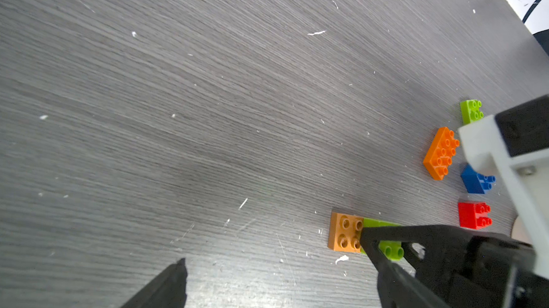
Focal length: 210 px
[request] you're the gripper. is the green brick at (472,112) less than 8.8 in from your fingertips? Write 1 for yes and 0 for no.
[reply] 0
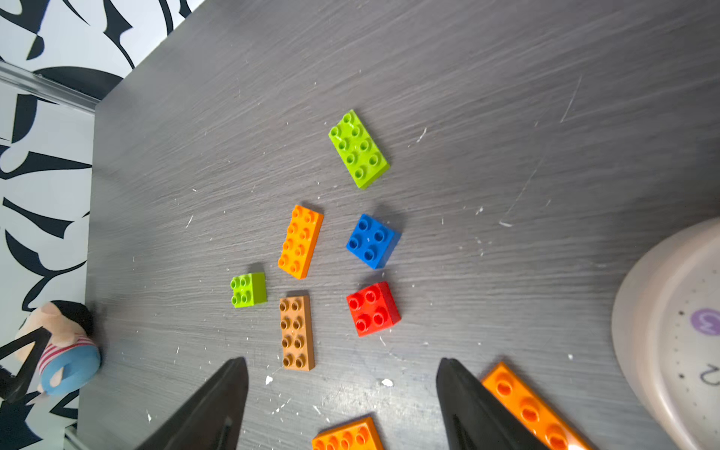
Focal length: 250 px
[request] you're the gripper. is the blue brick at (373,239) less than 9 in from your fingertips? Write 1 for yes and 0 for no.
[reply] 1
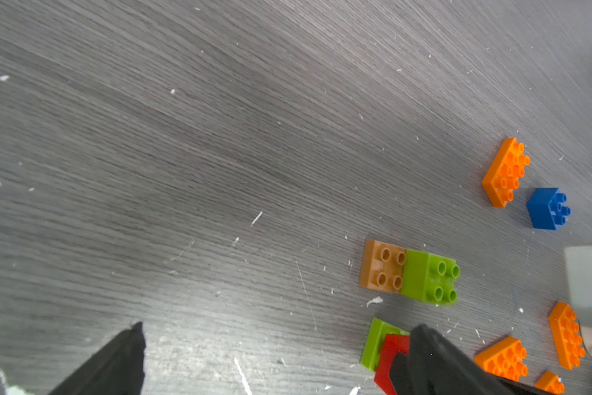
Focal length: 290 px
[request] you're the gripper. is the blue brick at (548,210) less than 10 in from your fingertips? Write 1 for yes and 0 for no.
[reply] 0
